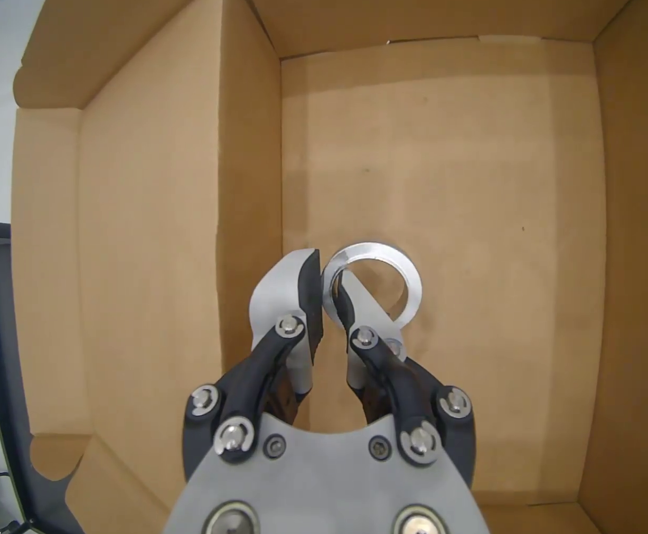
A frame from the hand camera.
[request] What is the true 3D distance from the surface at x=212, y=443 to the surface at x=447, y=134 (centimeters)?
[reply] My estimate is 19.3 cm.
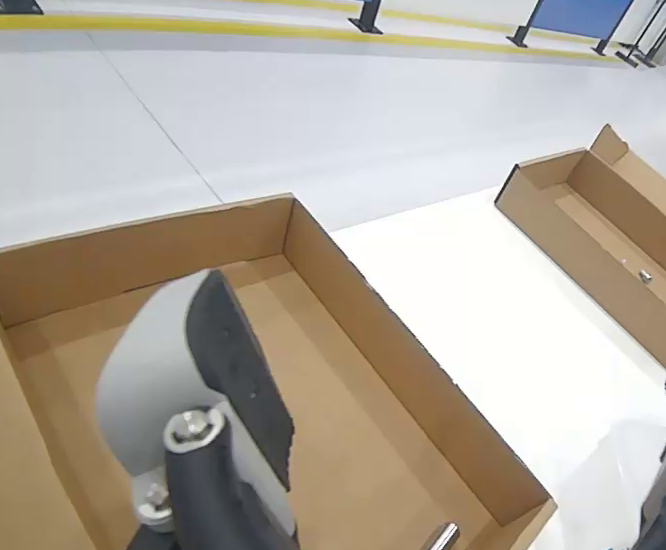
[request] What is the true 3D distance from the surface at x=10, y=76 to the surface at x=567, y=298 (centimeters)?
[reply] My estimate is 169.2 cm.
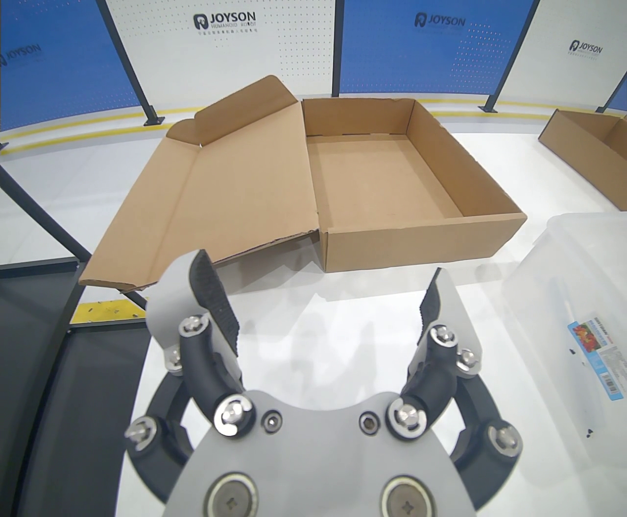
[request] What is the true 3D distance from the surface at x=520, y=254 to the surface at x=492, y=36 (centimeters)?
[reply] My estimate is 241.2 cm.
